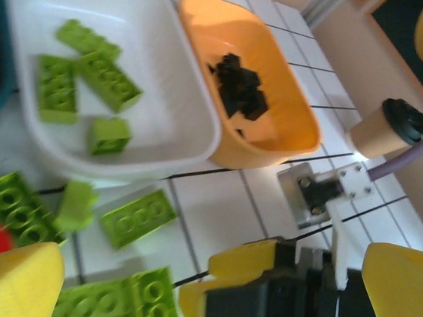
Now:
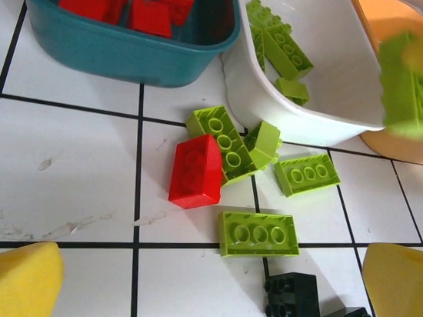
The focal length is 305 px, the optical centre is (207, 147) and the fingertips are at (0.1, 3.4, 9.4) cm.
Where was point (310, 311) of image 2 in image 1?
out of view
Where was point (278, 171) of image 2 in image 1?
[103, 225]
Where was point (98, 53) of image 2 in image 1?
out of view
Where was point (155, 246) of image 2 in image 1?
out of view
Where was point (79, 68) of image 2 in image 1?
out of view
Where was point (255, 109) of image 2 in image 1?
[56, 168]
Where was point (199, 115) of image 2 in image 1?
out of view
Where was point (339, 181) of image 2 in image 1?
[179, 214]
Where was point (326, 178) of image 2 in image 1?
[162, 215]
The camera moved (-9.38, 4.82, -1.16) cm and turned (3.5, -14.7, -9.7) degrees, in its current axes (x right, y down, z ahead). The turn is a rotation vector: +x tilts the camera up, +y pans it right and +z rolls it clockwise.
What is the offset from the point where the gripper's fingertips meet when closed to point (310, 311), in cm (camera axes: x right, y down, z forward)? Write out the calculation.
Same point in image 1: out of view, so can't triangulate
Depth by eye ≈ 19.6 cm
Right of the camera ≈ 6.7 cm
Down from the camera ≈ 10.7 cm
Offset = (right, down, depth) − fingertips = (6.7, 10.7, 19.6) − (0.1, 3.4, 9.4) = (6.6, 7.3, 10.2) cm
Between the fingers? no
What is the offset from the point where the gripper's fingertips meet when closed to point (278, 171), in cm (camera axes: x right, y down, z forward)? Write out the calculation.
Same point in image 1: (103, 225)
Lens distortion: small
Corrected for the turn = (103, 225) rotated by (-3.5, 14.7, 9.7) degrees = (171, 229)
Disparity in x = 171 − 278 = -107 px
Pixels from centre = 171 − 207 = -36 px
Depth = (focal length × move right − pixels from centre × move ahead) ÷ disparity = (305 × (-9.38) − (-36) × (-1.16)) ÷ (-107) = (-2860.9 − 41.76) ÷ (-107) = -2902.66 ÷ (-107) = 27.1 cm
Right of the camera = (x − centre x) × depth ÷ focal length = (278 − 207) × 27.1 ÷ 305 = 6.3 cm
Down from the camera = (y − centre y) × depth ÷ focal length = (171 − 147) × 27.1 ÷ 305 = 2.1 cm
Offset = (right, down, depth) − fingertips = (6.3, 2.1, 27.1) − (0.1, 3.4, 9.4) = (6.2, -1.3, 17.7) cm
Between the fingers? no
